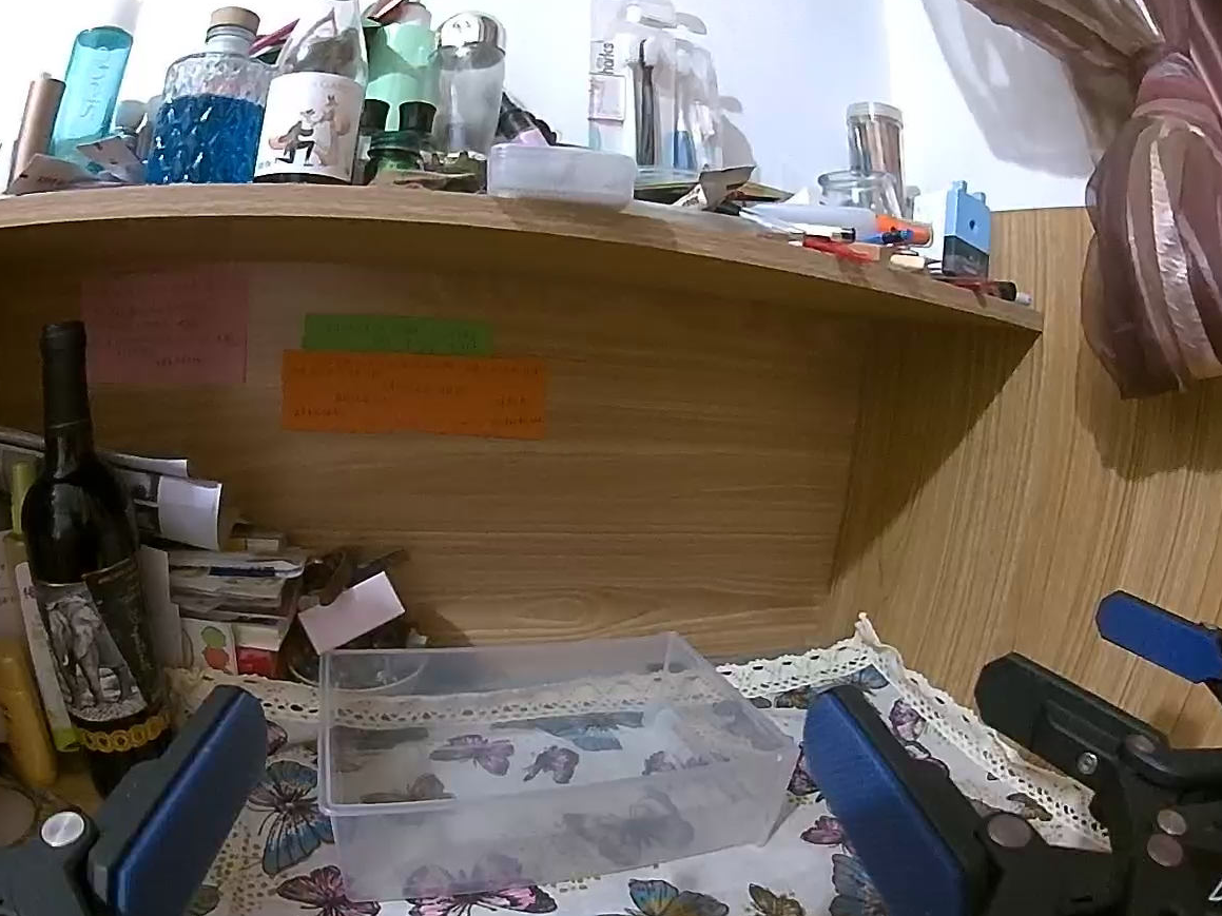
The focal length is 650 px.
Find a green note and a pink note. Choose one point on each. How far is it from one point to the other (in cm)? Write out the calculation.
Green note: at (327, 328), depth ≈ 46.1 cm
Pink note: at (157, 328), depth ≈ 42.6 cm
Difference in the image plane ≈ 13.4 cm
Depth difference = 46.1 - 42.6 = 3.5 cm
Distance = sqrt(difference in the image plane^2 + depth difference^2) = sqrt(13.4^2 + 3.5^2) = 13.8 cm
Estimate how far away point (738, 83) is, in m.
0.492
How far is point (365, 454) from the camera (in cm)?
49.4
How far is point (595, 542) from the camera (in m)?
0.560
